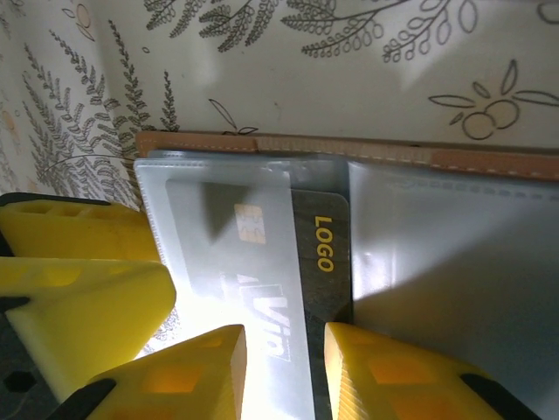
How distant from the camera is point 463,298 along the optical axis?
0.07m

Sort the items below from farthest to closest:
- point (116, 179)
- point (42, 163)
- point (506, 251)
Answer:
point (42, 163), point (116, 179), point (506, 251)

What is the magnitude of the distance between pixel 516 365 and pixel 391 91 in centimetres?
6.0

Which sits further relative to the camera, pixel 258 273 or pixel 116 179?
pixel 116 179

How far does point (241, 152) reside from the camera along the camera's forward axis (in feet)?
0.31

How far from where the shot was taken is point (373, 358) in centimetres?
7.0

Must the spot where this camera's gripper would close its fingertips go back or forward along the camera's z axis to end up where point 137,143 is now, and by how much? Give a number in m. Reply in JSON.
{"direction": "forward", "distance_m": 0.034}

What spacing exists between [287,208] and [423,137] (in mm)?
33

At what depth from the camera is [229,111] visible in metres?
0.09

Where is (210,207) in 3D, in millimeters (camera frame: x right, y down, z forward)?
(-20, -1, 95)

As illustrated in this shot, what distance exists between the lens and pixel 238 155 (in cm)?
9.1

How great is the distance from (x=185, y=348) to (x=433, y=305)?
0.180 feet

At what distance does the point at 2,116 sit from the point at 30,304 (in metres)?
0.19

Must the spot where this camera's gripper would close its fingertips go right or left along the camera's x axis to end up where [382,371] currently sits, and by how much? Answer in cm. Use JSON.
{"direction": "right", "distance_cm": 1.8}

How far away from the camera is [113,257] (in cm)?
13.0

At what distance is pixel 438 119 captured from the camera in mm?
64

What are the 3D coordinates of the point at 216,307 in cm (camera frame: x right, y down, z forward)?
(-2.2, 3.2, 11.2)

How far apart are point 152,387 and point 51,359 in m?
0.03

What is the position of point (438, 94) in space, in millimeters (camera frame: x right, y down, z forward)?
(29, -21, 62)

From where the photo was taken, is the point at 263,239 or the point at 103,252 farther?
the point at 103,252

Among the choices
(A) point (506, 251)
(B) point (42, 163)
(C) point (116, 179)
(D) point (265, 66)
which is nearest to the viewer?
(A) point (506, 251)

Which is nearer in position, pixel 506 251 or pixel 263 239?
pixel 506 251

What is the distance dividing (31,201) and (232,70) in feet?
0.33

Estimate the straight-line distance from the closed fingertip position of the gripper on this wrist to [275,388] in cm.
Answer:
3.2

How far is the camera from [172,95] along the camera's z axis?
0.11 meters

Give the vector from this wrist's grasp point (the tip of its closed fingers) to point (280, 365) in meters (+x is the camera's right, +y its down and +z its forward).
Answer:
(-0.002, 0.014, 0.014)

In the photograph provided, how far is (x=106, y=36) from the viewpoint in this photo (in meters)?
0.11
